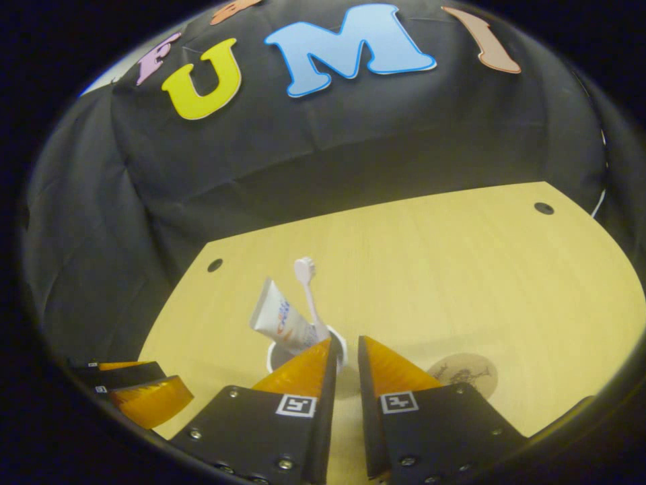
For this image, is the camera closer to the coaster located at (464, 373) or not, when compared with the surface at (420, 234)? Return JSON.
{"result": true}
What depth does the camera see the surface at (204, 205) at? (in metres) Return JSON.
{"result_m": 0.659}
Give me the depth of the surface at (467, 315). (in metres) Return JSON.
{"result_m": 0.207}
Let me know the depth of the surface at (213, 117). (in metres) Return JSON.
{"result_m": 0.441}
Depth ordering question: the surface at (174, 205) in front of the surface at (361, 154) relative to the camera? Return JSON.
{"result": false}
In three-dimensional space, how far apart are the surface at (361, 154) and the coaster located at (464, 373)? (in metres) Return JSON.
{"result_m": 0.483}
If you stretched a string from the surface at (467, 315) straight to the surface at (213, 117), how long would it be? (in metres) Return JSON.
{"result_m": 0.699}
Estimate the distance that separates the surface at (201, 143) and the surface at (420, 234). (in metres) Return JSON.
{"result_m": 0.616}
